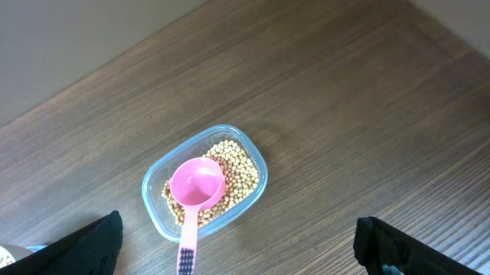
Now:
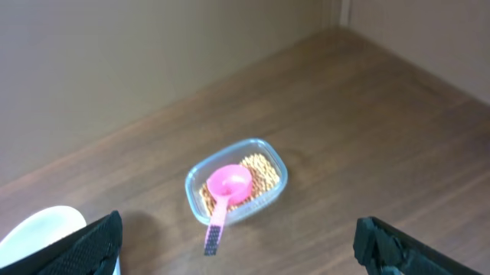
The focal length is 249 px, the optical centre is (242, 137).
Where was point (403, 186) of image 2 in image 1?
[394, 166]
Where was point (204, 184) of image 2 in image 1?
[166, 184]
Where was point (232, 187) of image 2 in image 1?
[201, 184]
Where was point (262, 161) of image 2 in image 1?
[234, 149]
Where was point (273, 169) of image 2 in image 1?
[249, 160]
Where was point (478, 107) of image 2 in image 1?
[480, 61]
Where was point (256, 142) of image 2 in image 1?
[225, 129]
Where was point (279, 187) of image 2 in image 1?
[259, 188]
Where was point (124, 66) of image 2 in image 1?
[17, 16]
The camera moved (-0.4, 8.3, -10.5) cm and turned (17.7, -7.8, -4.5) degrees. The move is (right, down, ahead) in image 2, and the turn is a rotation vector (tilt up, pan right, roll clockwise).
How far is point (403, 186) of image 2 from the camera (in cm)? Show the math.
Same point in image 1: (394, 166)
Lens distortion: small
Corrected for the turn = (394, 166) rotated by (-17.7, 7.8, 4.5) degrees = (458, 275)
Parallax in y = 275 - 186 = 89 px
Pixels from centre = 275 - 137 = 138 px
Depth = (focal length · move down - pixels from centre · move ahead) / parallax = (249 · 8.3 - 138 · (-10.5)) / 89 = (2066.7 - (-1449)) / 89 = 3515.7 / 89 = 39.5 cm
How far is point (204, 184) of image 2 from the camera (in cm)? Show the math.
Same point in image 1: (166, 184)
Lens distortion: small
Corrected for the turn = (166, 184) rotated by (-17.7, 7.8, 4.5) degrees = (189, 263)
Parallax in y = 263 - 184 = 79 px
Pixels from centre = 263 - 137 = 126 px
Depth = (focal length · move down - pixels from centre · move ahead) / parallax = (249 · 8.3 - 126 · (-10.5)) / 79 = (2066.7 - (-1323)) / 79 = 3389.7 / 79 = 42.9 cm
